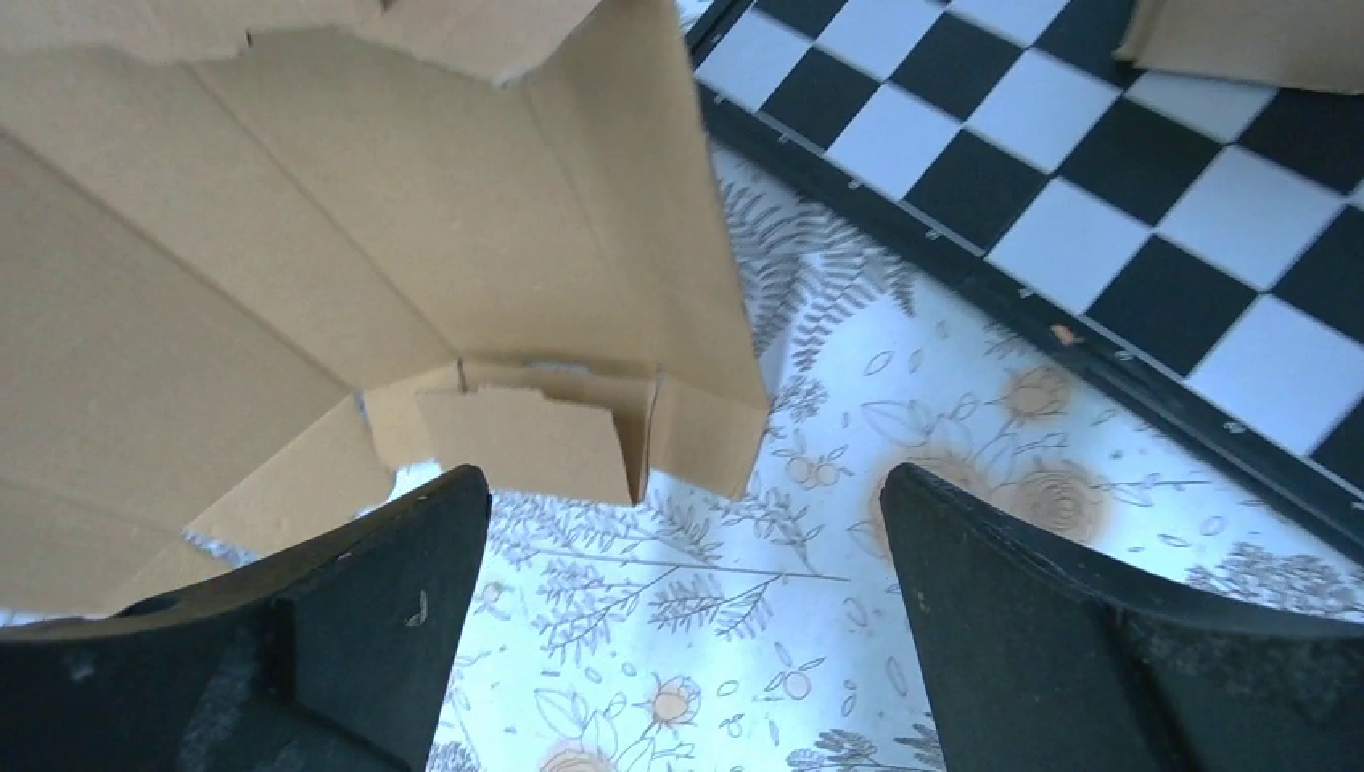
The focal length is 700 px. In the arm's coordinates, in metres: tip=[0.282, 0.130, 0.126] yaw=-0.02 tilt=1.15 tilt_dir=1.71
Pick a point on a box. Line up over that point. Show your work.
Box: at (372, 261)
Spot straight below the gripper: (796, 517)
Gap right in the picture ≈ -0.127 m
Gap up in the picture ≈ 0.084 m
Picture right, in the arm's axes = (cos(yaw), sin(yaw)) = (cos(-0.02), sin(-0.02)) = (1.000, -0.020)
Picture up, in the arm's axes = (-sin(yaw), cos(yaw)) = (0.020, 1.000)
Move = gap right × picture right + gap up × picture up = -0.127 × (1.000, -0.020) + 0.084 × (0.020, 1.000) = (-0.125, 0.087) m
Goal = tip + move = (0.282, 0.130) + (-0.125, 0.087) = (0.157, 0.217) m
Length of the move = √((-0.125)² + 0.087²) = 0.152 m
Lined up before moving (within 0.02 m)? 0.152 ≥ 0.02, so no
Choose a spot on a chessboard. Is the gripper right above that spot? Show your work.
Chessboard: at (1129, 201)
Spot straight below the gripper: (796, 517)
Gap right in the picture ≈ 0.118 m
Gap up in the picture ≈ 0.097 m
Picture right, in the arm's axes = (cos(yaw), sin(yaw)) = (cos(-0.02), sin(-0.02)) = (1.000, -0.020)
Picture up, in the arm's axes = (-sin(yaw), cos(yaw)) = (0.020, 1.000)
Move = gap right × picture right + gap up × picture up = 0.118 × (1.000, -0.020) + 0.097 × (0.020, 1.000) = (0.120, 0.095) m
Goal = tip + move = (0.282, 0.130) + (0.120, 0.095) = (0.402, 0.225) m
Length of the move = √(0.120² + 0.095²) = 0.153 m
Lined up (within 0.02 m)? 0.153 ≥ 0.02, so no
